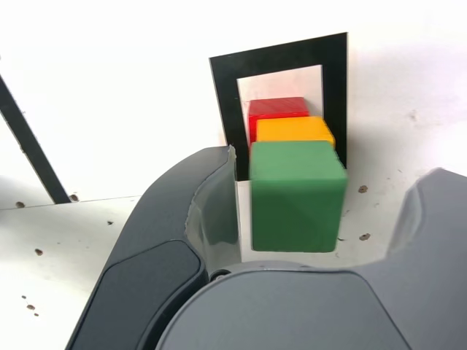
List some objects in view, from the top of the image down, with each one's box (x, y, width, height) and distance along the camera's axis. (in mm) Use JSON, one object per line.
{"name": "red cube", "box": [248, 97, 61, 47], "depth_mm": 194}
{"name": "yellow cube", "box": [257, 117, 78, 30], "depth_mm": 161}

